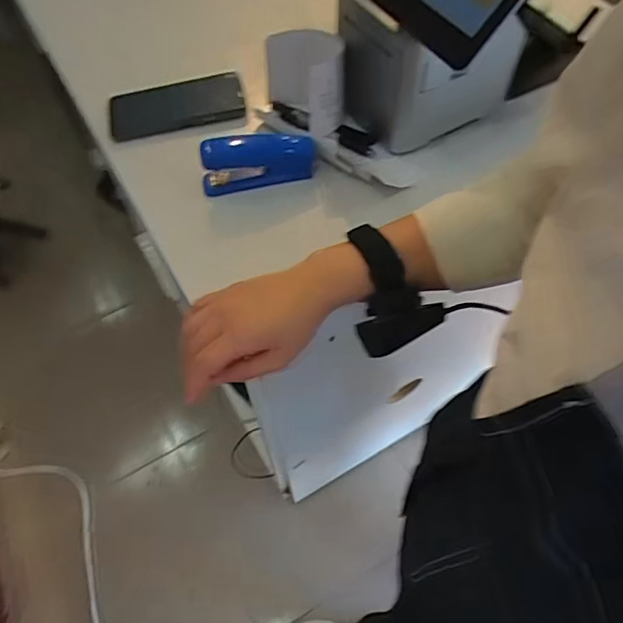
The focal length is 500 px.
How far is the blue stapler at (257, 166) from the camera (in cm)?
53.5
